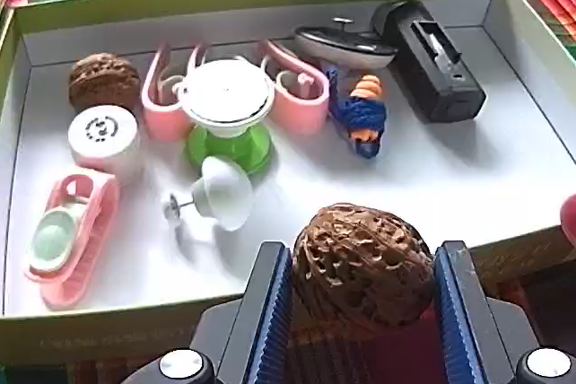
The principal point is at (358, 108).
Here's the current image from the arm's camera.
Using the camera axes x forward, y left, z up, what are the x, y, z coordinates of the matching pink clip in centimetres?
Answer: (15.1, 8.9, -3.8)
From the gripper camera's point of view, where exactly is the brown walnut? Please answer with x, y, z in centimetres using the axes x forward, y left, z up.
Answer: (10.7, 0.0, -2.8)
